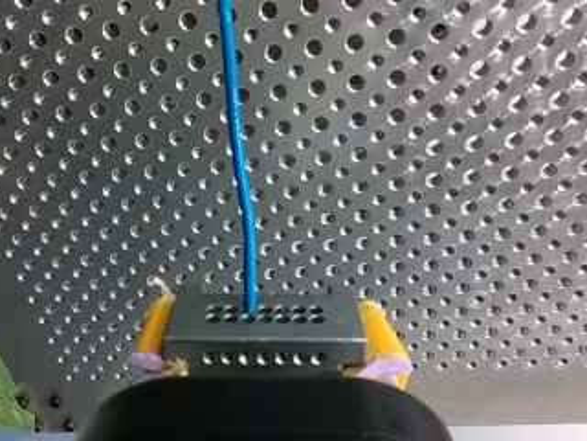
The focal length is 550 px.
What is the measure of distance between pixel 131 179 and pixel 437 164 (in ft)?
0.577

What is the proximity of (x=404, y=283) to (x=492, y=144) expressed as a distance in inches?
4.07

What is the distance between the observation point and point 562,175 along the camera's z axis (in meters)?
0.314

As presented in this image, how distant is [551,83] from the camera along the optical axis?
28.7 centimetres

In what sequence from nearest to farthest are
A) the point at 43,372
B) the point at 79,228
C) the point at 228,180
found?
1. the point at 228,180
2. the point at 79,228
3. the point at 43,372

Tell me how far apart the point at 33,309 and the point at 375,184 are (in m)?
0.254

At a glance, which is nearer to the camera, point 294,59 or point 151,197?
point 294,59

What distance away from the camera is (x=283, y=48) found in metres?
0.280

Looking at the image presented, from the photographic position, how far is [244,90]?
29.4cm

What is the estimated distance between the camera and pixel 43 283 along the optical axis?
0.371 meters

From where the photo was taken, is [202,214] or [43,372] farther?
[43,372]

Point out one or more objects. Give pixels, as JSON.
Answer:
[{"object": "cable", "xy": [239, 155]}, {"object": "dark grey connector block", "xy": [265, 344]}]

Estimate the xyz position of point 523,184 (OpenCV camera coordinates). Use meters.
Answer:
(0.129, -0.020, 0.321)

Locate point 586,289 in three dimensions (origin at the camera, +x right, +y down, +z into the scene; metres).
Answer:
(0.181, 0.043, 0.356)

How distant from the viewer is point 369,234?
13.33 inches

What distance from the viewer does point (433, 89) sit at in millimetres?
289

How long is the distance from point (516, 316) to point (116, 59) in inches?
11.46

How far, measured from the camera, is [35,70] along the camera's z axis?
0.946ft
